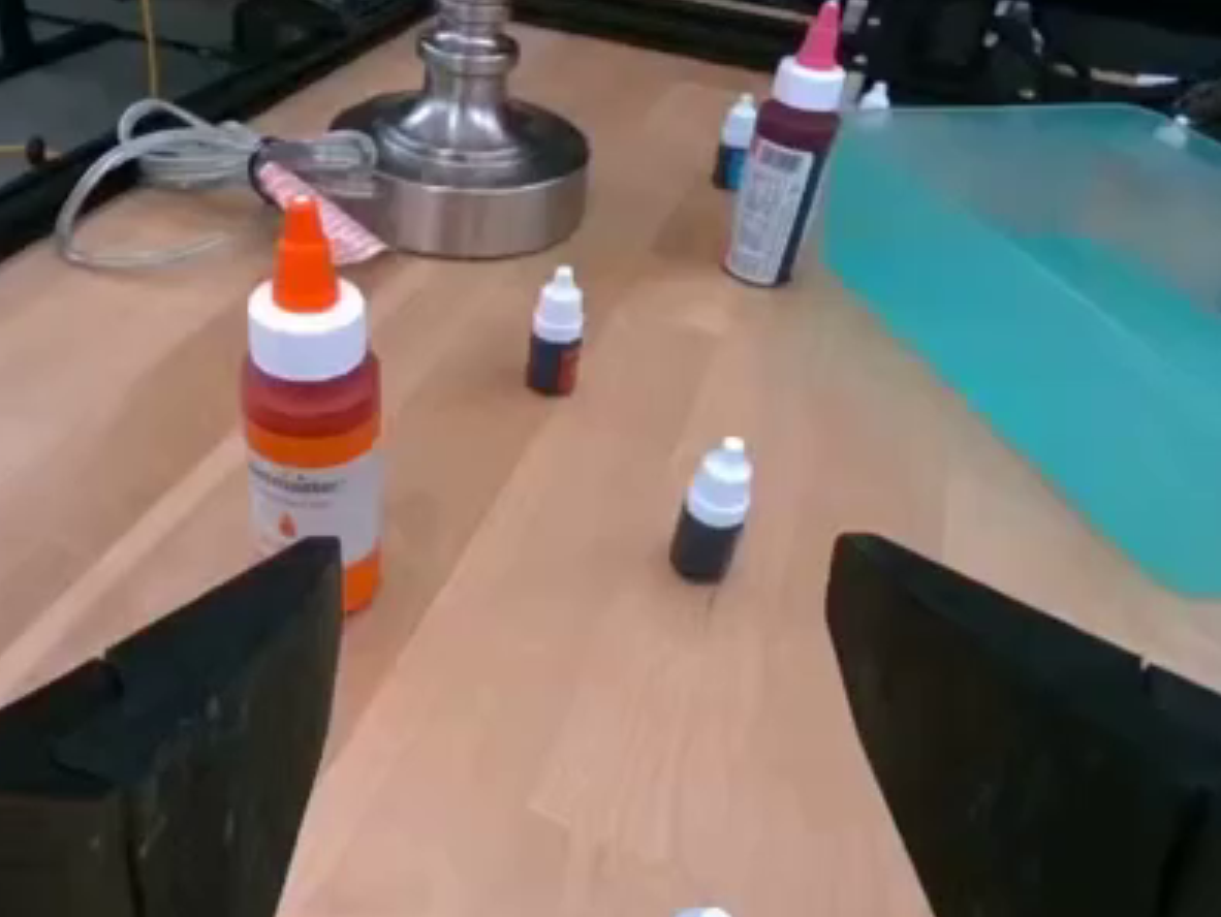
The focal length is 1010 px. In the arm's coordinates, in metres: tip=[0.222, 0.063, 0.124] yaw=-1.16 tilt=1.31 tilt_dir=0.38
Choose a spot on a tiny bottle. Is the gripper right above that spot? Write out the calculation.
Tiny bottle: pixel (562, 302)
Going straight down, the gripper lands: below the image
Gap right in the image ≈ 0.020 m
Gap up in the image ≈ 0.238 m
Image right, in the arm's axes = (cos(yaw), sin(yaw)) = (cos(-1.16), sin(-1.16)) = (0.399, -0.917)
Image up, in the arm's axes = (-sin(yaw), cos(yaw)) = (0.917, 0.399)
Move = gap right * image right + gap up * image up = 0.020 * (0.399, -0.917) + 0.238 * (0.917, 0.399) = (0.226, 0.077) m
New position = tip + move = (0.222, 0.063) + (0.226, 0.077) = (0.448, 0.140) m
Length of the move = sqrt(0.226^2 + 0.077^2) = 0.239 m
Lined up (within 0.02 m)? 0.239 >= 0.02, so no
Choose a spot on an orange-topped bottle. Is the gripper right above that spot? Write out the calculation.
Orange-topped bottle: pixel (314, 367)
Going straight down, the gripper lands: below the image
Gap right in the image ≈ -0.049 m
Gap up in the image ≈ 0.118 m
Image right, in the arm's axes = (cos(yaw), sin(yaw)) = (cos(-1.16), sin(-1.16)) = (0.399, -0.917)
Image up, in the arm's axes = (-sin(yaw), cos(yaw)) = (0.917, 0.399)
Move = gap right * image right + gap up * image up = -0.049 * (0.399, -0.917) + 0.118 * (0.917, 0.399) = (0.089, 0.092) m
New position = tip + move = (0.222, 0.063) + (0.089, 0.092) = (0.311, 0.155) m
Length of the move = sqrt(0.089^2 + 0.092^2) = 0.128 m
Lined up (within 0.02 m)? 0.128 >= 0.02, so no
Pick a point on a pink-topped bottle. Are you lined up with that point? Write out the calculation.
Pink-topped bottle: pixel (794, 134)
Going straight down, the gripper lands: below the image
Gap right in the image ≈ 0.115 m
Gap up in the image ≈ 0.324 m
Image right, in the arm's axes = (cos(yaw), sin(yaw)) = (cos(-1.16), sin(-1.16)) = (0.399, -0.917)
Image up, in the arm's axes = (-sin(yaw), cos(yaw)) = (0.917, 0.399)
Move = gap right * image right + gap up * image up = 0.115 * (0.399, -0.917) + 0.324 * (0.917, 0.399) = (0.343, 0.024) m
New position = tip + move = (0.222, 0.063) + (0.343, 0.024) = (0.565, 0.087) m
Length of the move = sqrt(0.343^2 + 0.024^2) = 0.344 m
Lined up (within 0.02 m)? 0.344 >= 0.02, so no
